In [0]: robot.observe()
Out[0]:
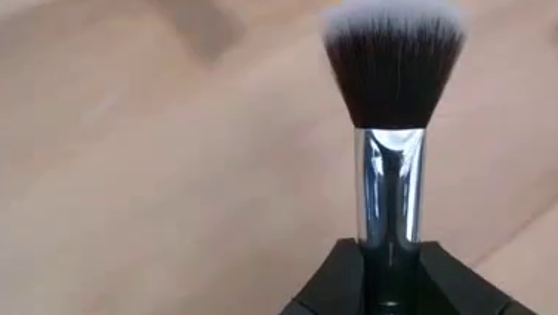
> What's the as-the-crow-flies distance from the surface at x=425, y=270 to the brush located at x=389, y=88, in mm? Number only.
34
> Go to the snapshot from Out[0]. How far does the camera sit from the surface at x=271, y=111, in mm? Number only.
155
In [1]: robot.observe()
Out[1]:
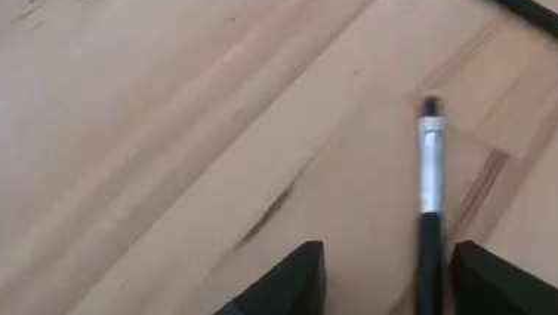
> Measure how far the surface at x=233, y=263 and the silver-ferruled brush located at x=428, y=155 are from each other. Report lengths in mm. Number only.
56
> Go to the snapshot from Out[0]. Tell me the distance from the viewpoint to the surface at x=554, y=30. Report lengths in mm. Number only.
174
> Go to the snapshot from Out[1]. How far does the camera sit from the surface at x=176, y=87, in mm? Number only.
149
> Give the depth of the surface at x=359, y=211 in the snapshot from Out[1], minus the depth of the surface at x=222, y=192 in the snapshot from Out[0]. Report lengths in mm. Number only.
-31
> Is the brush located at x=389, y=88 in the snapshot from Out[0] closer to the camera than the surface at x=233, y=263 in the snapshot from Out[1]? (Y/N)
Y
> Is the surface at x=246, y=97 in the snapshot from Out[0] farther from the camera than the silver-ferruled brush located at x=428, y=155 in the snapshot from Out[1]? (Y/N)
Y
